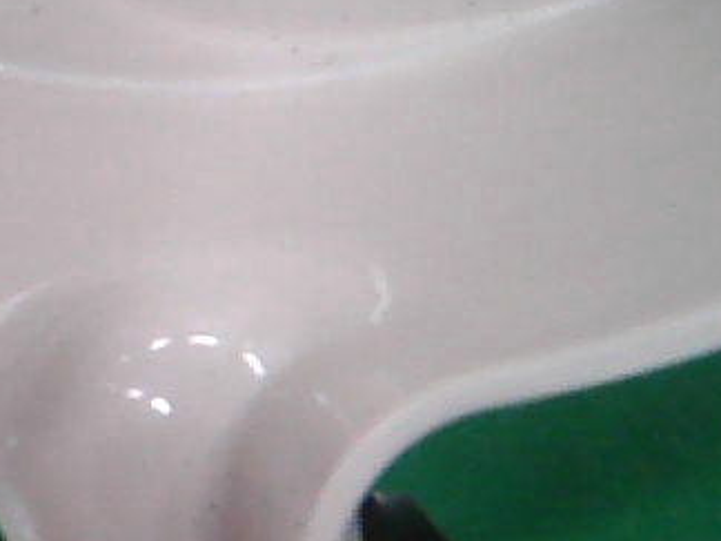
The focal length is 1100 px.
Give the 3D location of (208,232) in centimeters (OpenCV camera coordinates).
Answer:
(-1.8, -0.4, 12.8)

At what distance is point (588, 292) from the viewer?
122 millimetres

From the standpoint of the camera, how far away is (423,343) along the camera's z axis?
11.9cm

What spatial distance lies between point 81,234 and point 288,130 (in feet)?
0.096

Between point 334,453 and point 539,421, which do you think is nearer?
point 334,453

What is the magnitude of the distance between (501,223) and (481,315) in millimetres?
11

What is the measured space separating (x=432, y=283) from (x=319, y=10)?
0.044 metres

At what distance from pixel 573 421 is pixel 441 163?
6.9cm

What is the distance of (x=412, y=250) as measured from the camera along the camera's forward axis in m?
0.125

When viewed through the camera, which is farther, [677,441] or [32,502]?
[677,441]

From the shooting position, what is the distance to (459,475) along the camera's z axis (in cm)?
19.0

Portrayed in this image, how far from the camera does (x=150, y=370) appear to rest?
0.116 meters

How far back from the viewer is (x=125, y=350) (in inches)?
4.64

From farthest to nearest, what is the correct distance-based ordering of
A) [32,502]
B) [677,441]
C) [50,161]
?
[677,441] > [50,161] > [32,502]

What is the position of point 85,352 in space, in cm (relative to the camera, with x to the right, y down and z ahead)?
(-3.0, 0.9, 11.8)

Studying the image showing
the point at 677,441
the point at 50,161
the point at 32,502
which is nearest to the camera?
the point at 32,502

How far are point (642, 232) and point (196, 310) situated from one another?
0.048 metres

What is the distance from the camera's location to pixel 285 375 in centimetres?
11.7

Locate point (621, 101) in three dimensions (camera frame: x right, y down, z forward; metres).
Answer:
(0.028, -0.019, 0.127)

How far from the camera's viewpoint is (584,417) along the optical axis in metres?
0.183

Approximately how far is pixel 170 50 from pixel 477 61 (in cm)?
4.0

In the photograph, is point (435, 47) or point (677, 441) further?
point (677, 441)

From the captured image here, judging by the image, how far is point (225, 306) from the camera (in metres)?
0.123
